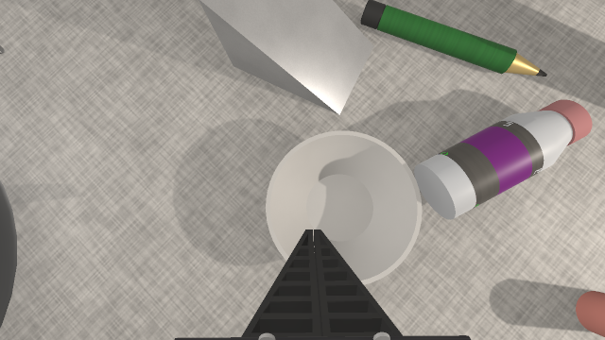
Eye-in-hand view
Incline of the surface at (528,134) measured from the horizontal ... 15°
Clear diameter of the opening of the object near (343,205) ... 9.5 cm
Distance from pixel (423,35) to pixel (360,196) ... 13.1 cm
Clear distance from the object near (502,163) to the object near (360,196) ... 0.9 cm
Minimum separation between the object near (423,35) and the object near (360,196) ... 9.3 cm
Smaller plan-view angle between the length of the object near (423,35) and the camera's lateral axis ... 23°
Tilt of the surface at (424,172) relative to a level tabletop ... 89°
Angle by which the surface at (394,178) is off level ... 49°
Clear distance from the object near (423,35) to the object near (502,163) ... 2.6 cm
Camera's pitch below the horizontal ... 81°
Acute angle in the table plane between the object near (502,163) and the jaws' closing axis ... 27°
